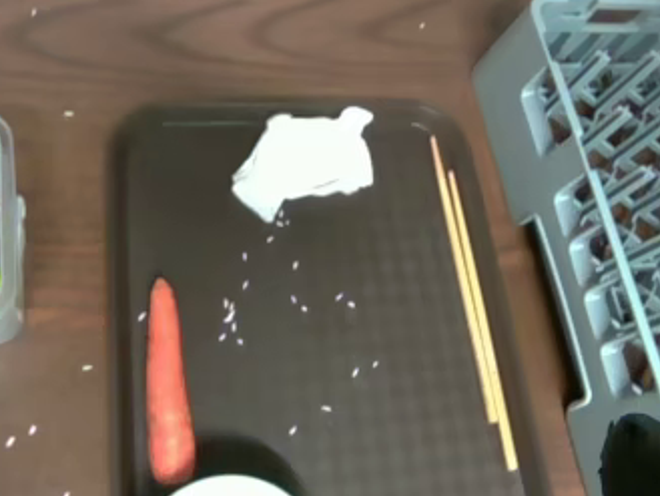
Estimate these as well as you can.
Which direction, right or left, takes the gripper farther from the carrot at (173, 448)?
Right.

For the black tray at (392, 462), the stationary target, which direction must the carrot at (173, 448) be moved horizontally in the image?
Right.

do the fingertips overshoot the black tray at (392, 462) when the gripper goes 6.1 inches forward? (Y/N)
N.

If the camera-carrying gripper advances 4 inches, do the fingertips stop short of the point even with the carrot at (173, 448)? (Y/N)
Y.

